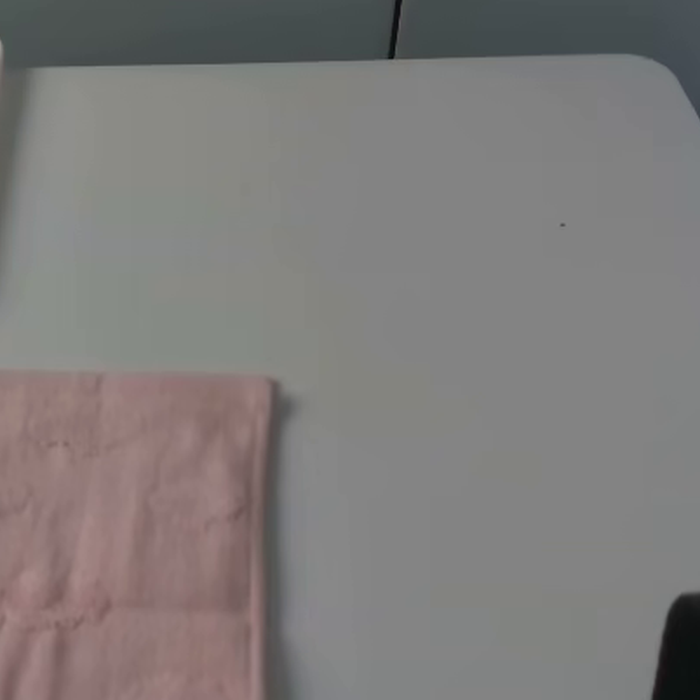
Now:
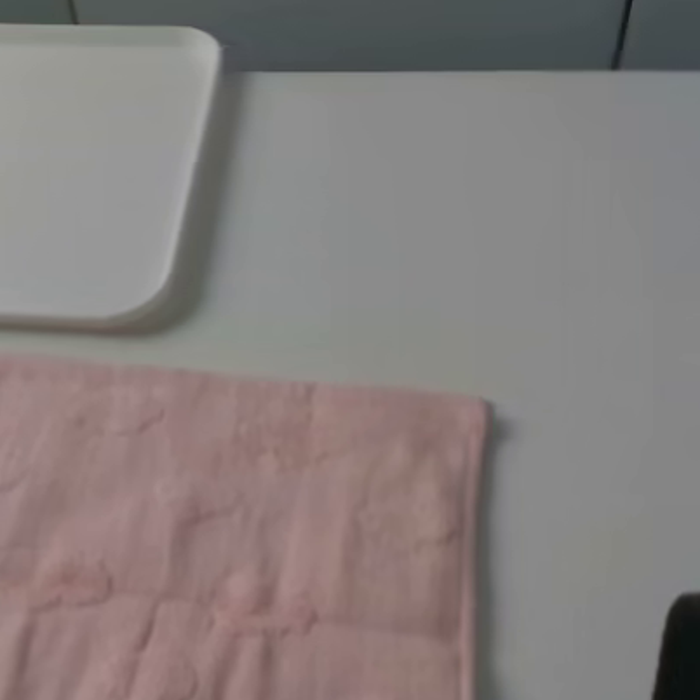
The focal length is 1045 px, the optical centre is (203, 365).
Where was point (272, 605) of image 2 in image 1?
[64, 597]
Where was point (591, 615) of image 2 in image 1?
[372, 574]
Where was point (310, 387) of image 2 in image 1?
[99, 377]
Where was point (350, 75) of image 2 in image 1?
[132, 70]
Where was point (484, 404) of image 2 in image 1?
[270, 382]
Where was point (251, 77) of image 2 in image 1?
[35, 73]
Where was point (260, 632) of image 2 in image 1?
[52, 626]
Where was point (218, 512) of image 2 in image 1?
[7, 509]
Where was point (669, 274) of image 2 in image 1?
[435, 248]
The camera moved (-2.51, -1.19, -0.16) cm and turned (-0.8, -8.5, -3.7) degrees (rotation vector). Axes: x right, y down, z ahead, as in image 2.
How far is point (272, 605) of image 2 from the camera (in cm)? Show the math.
Match in image 1: (64, 597)
Lens distortion: small
Corrected for the turn = (64, 597) rotated by (0.8, 8.5, 3.7) degrees = (206, 575)
Parallax in x = 206 - 272 = -66 px
Pixels from centre = 206 - 203 = 3 px
Depth = (focal length * move right - pixels from centre * move ahead) / parallax = (1045 * (-2.51) - 3 * (-0.16)) / (-66) = (-2622.95 - (-0.48)) / (-66) = -2622.47 / (-66) = 39.7 cm
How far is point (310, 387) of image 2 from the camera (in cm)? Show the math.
Match in image 1: (99, 377)
Lens distortion: small
Corrected for the turn = (99, 377) rotated by (0.8, 8.5, 3.7) degrees = (254, 361)
Parallax in x = 254 - 310 = -56 px
Pixels from centre = 254 - 203 = 51 px
Depth = (focal length * move right - pixels from centre * move ahead) / parallax = (1045 * (-2.51) - 51 * (-0.16)) / (-56) = (-2622.95 - (-8.16)) / (-56) = -2614.79 / (-56) = 46.7 cm
